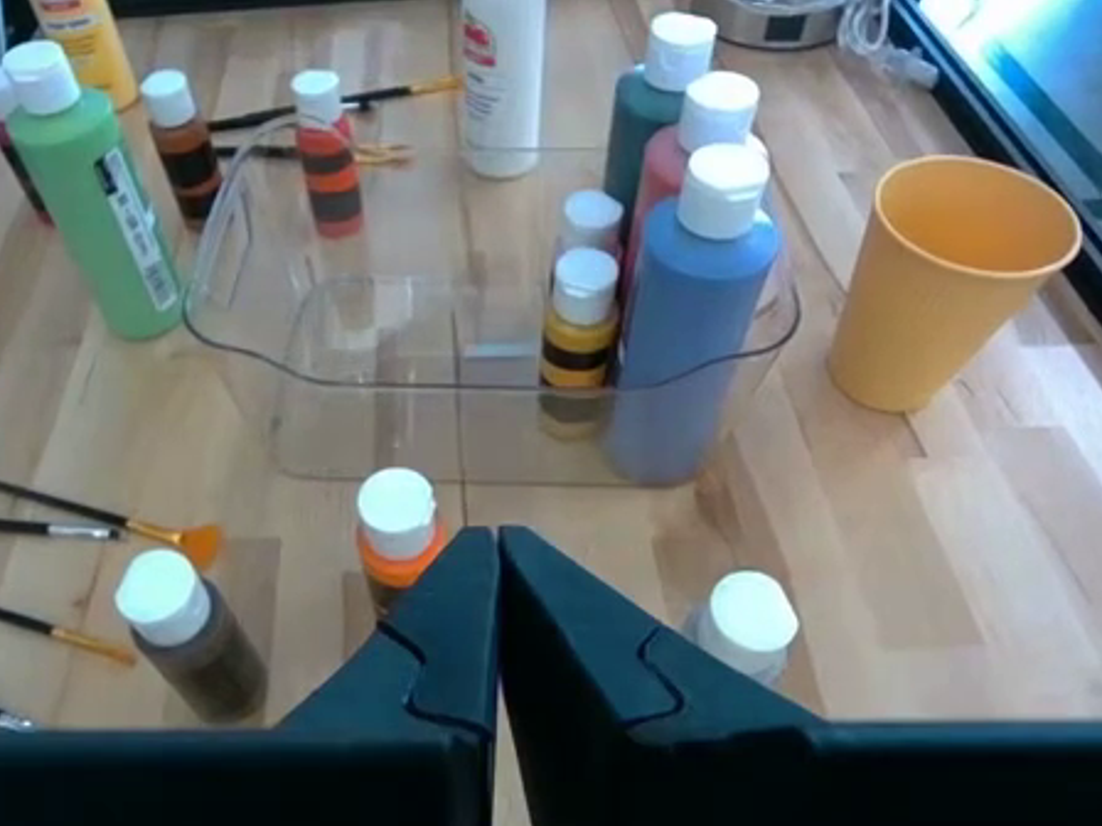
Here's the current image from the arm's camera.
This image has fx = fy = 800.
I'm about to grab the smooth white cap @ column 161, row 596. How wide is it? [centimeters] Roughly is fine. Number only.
3
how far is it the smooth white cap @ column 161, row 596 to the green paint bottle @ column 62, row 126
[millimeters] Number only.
236
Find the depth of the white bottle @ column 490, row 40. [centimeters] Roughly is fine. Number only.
47
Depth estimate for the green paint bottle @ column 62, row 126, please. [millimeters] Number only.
366
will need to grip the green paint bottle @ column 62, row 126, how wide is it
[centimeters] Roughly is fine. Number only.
5
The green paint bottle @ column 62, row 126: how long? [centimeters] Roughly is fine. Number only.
16
